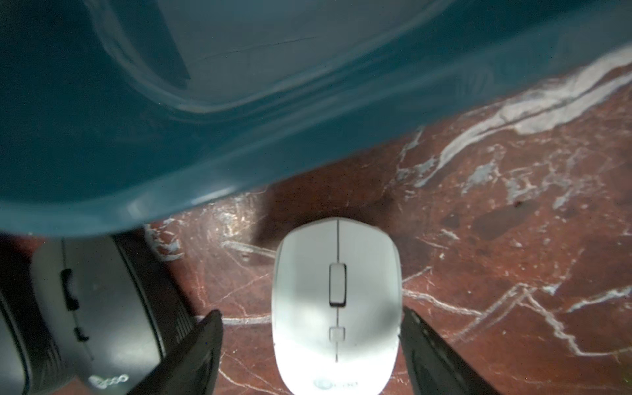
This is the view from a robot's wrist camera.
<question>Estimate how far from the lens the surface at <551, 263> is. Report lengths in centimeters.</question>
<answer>11.1 centimeters</answer>
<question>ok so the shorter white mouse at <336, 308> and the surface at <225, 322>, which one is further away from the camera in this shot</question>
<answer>the surface at <225, 322></answer>
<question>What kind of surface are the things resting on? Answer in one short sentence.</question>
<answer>They are on a reddish-brown, marble-like surface with white veins.</answer>
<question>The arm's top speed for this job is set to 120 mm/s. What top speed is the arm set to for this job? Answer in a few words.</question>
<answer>120 mm/s</answer>
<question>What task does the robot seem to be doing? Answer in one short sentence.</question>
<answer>It seems to be about to pick up a white computer mouse.</answer>
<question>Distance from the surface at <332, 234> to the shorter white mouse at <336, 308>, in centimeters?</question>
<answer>2.9 centimeters</answer>
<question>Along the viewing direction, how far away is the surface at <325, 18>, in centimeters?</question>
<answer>7.8 centimeters</answer>
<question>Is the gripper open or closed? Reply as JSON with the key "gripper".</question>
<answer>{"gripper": "open"}</answer>
